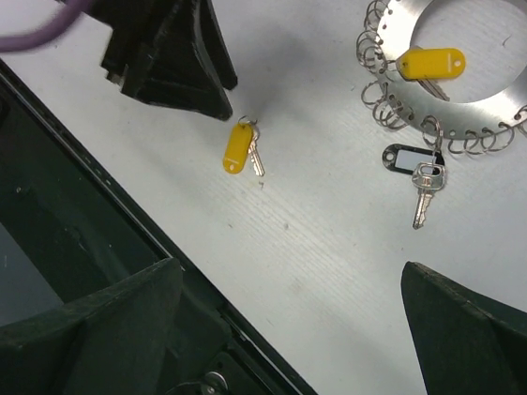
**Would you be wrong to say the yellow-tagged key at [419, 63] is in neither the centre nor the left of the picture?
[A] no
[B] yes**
[A] no

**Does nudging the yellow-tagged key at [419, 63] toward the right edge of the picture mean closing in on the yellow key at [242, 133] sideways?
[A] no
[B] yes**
[A] no

